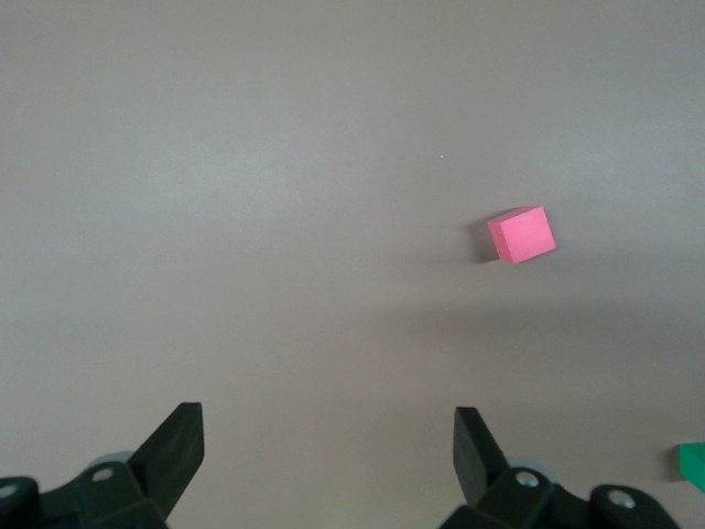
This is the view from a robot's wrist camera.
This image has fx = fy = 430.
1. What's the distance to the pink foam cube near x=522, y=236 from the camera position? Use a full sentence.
Seen from the camera, the pink foam cube near x=522, y=236 lies at a depth of 0.560 meters.
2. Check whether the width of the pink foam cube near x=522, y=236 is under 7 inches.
yes
